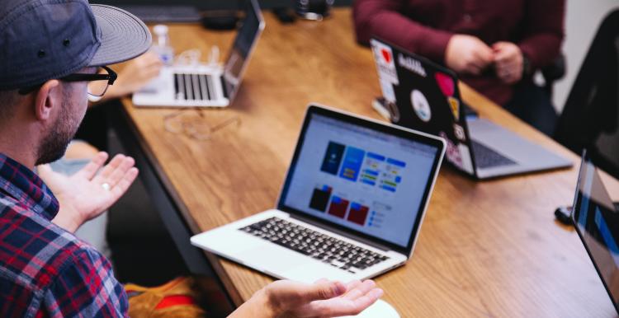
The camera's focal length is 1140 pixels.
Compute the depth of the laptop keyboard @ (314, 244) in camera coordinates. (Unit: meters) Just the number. 2.00
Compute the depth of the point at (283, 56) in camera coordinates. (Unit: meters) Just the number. 2.97
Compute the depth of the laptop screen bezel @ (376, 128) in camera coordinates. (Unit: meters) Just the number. 2.05
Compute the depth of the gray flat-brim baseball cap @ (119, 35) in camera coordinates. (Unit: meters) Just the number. 1.85
